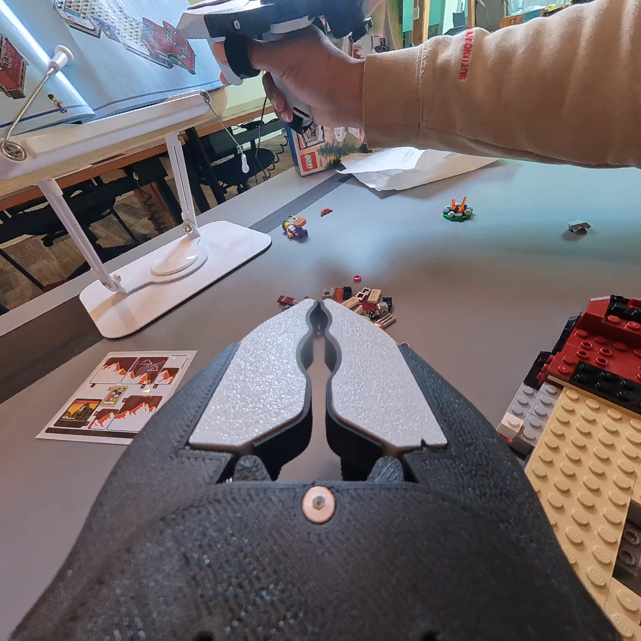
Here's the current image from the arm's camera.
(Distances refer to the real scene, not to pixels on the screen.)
**Question:** Let me check the distance from point (149,48) to point (593,521). Use a full sentence.
**Answer:** The 3D distance between point (149,48) and point (593,521) comes to 45.1 cm.

**Question:** Where along the depth axis is the booklet at (121,52), counting from the camera? Use a full sentence.
**Answer:** Along the camera's viewing axis, the booklet at (121,52) is 23.0 cm out.

**Question:** Which is the far one, the set box at (312,152) or the minifigure at (294,227)? Use a full sentence.
**Answer:** Of the set box at (312,152) and the minifigure at (294,227), the one with the larger depth is the set box.

**Question:** does the grey table at (468,312) exceed 9 cm in distance from the camera
Yes or no?
**Answer:** Yes.

